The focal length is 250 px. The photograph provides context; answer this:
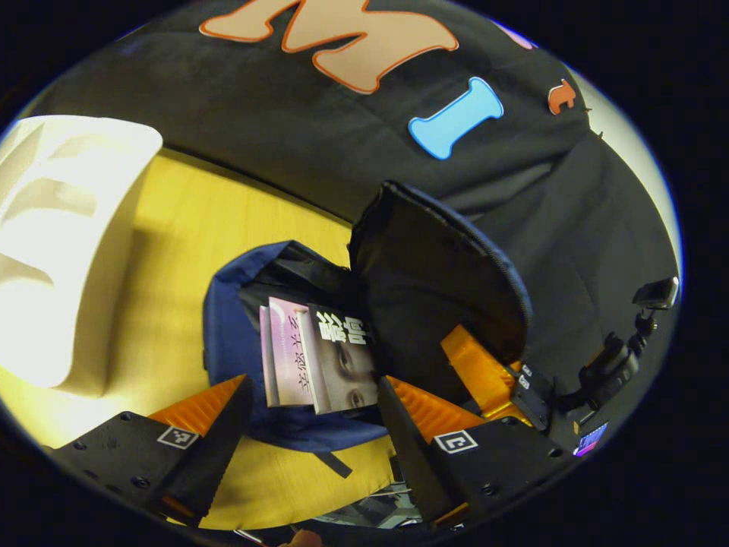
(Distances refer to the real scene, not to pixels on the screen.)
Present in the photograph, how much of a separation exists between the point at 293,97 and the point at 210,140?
7.16 inches

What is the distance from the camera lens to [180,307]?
0.811ft

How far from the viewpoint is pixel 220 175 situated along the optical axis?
0.41 m

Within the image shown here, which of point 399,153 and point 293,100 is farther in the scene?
point 399,153

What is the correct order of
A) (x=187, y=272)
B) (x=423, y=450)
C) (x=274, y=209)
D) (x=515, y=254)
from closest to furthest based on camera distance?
(x=423, y=450)
(x=187, y=272)
(x=274, y=209)
(x=515, y=254)

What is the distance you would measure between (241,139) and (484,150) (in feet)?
1.74

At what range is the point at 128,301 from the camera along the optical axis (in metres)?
0.19

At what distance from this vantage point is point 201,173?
14.81 inches

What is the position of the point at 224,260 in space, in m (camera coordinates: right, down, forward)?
(-0.223, -0.024, 0.342)

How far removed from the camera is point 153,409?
15.3cm

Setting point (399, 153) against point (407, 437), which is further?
point (399, 153)

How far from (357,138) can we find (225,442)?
1.638 feet

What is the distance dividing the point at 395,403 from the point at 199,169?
0.55m

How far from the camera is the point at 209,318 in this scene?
24.2 cm

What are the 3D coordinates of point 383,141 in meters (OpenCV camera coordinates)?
(0.048, -0.288, 0.409)

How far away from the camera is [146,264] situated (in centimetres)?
23.1

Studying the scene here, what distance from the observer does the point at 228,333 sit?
24.9cm

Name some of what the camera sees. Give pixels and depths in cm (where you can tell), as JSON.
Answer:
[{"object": "yellow table", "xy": [176, 228], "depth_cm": 29.4}, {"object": "white bookshelf", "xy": [55, 251]}, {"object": "blue schoolbag", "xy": [229, 334], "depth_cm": 24.9}]
